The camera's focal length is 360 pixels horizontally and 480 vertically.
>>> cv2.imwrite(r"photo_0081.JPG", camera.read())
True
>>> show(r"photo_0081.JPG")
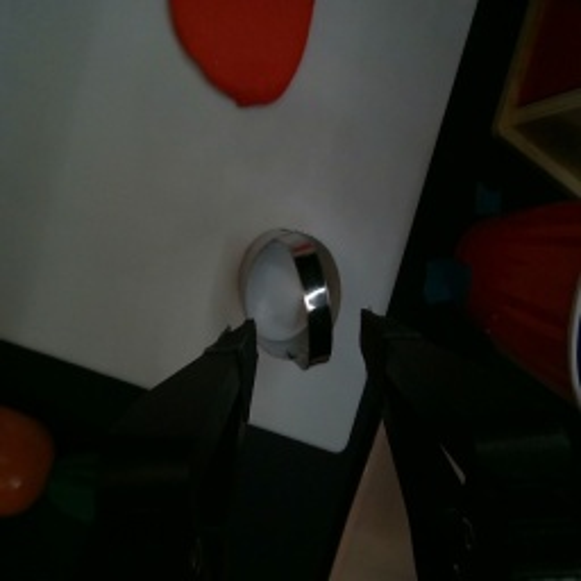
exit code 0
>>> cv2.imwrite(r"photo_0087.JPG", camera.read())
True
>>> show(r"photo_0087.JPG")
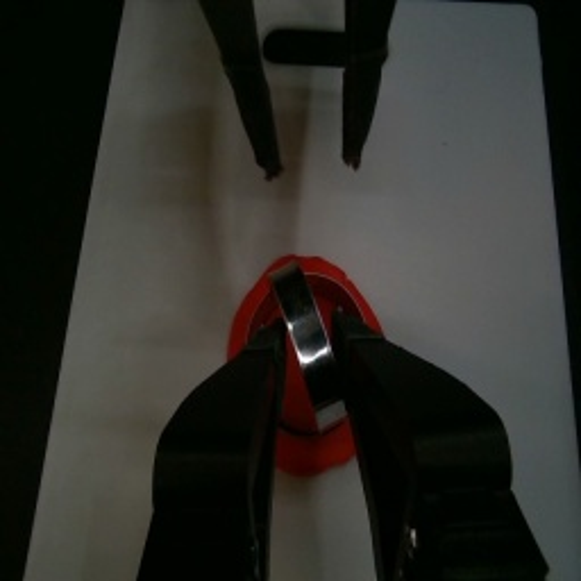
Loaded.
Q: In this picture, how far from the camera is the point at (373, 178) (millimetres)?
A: 228
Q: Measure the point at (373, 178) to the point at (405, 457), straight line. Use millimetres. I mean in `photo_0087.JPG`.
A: 175
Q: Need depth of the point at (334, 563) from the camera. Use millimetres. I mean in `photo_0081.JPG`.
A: 267
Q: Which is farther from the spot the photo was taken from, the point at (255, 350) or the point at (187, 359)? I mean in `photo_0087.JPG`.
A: point at (187, 359)
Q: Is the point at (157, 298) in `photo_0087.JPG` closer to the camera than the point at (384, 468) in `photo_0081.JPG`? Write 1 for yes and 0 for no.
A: 1
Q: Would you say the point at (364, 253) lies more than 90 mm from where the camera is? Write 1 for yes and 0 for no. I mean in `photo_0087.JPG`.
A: 1
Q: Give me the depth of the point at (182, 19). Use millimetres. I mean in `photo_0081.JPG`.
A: 203
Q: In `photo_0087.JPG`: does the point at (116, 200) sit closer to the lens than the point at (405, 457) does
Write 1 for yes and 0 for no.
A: 0
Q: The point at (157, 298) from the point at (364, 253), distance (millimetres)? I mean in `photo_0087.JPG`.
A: 126
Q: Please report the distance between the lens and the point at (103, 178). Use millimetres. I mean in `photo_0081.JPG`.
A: 204
